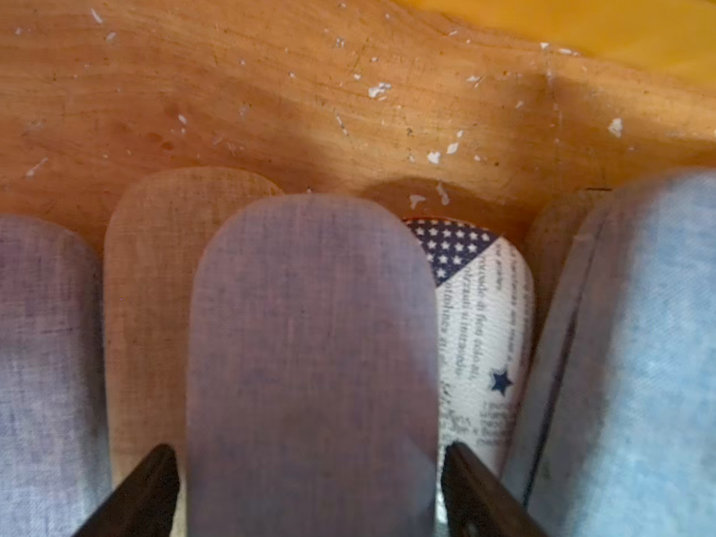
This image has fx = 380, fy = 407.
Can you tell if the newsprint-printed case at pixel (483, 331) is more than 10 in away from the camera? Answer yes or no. no
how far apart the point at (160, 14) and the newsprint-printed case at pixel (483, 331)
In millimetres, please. 146 mm
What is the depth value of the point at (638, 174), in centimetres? 18 cm
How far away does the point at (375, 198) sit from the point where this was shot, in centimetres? 15 cm
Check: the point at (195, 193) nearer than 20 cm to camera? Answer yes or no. yes
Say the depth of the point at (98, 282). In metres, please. 0.10 m
